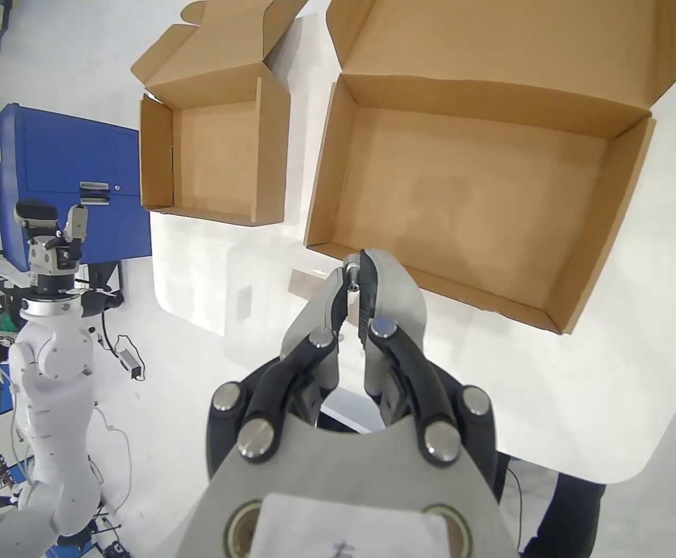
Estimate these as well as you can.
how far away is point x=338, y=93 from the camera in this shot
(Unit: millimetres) The depth is 305 mm.
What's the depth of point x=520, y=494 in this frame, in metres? Somewhere near 0.984 m.
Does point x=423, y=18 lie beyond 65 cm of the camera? no
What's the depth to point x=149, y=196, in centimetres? Approximately 50.5 cm.
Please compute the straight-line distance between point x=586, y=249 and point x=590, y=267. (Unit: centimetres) I get 2.9 cm.
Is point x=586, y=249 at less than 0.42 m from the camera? yes
